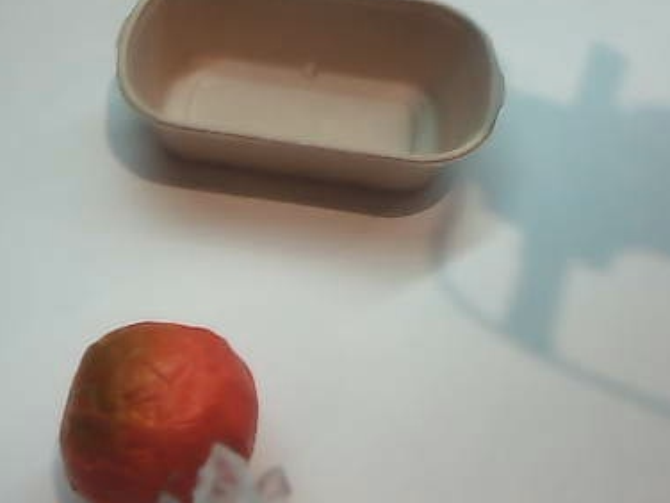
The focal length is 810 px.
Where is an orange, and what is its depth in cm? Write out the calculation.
Location: (159, 389)
Endpoints: (63, 423), (255, 423)
Apparent size = 255 - 63 = 192 px
Actual size ~ 6.9 cm
Depth = focal length * actual size / apparent size = 810 * 6.9 / 192 = 29.1 cm
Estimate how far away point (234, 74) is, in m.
0.460
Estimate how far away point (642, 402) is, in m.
0.362
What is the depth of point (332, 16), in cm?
44.3
